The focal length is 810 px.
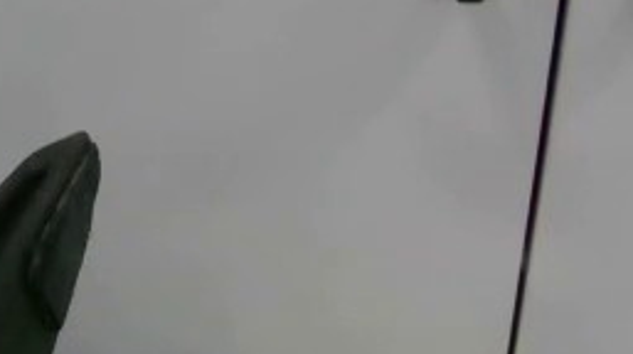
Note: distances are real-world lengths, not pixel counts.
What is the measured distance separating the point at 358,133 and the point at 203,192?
98 mm

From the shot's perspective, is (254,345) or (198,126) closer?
(198,126)

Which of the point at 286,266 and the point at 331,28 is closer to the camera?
the point at 331,28

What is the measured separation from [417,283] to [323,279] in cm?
5.6

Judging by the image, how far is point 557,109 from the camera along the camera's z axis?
0.39 meters

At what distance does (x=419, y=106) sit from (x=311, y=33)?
66 millimetres

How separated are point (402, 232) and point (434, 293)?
53mm

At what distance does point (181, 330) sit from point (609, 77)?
1.030 feet

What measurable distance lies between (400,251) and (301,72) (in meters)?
0.13

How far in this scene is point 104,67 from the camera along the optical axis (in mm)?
407

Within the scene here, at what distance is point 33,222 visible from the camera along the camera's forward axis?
0.345ft

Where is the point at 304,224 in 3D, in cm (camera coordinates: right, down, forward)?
(-0.7, 2.7, 46.0)

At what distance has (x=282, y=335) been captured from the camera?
52.5 cm

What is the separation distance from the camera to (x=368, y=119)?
1.335ft

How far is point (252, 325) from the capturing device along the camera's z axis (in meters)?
0.52

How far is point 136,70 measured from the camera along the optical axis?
1.326ft

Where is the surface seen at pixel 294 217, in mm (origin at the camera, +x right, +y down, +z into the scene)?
(-12, 23, 456)

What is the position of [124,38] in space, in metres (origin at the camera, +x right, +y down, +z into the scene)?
(-0.092, -0.067, 0.393)

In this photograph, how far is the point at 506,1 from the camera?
1.168 ft

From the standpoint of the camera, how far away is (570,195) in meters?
0.42
